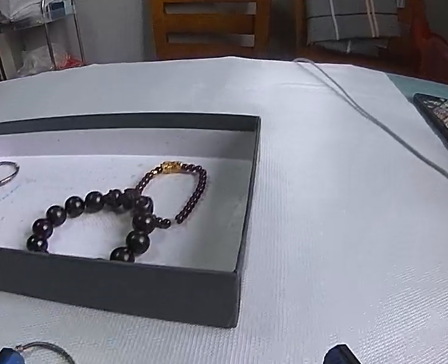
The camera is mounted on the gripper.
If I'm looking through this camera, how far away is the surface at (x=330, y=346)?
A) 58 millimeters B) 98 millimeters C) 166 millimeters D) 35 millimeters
C
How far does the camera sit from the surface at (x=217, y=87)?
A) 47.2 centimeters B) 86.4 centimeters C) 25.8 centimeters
A
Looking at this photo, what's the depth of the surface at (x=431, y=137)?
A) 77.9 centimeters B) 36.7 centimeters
B
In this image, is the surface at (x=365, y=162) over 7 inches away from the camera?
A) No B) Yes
B
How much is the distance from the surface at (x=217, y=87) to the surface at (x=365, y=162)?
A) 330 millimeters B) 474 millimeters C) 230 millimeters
C
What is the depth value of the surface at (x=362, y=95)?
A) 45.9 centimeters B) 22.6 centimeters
A
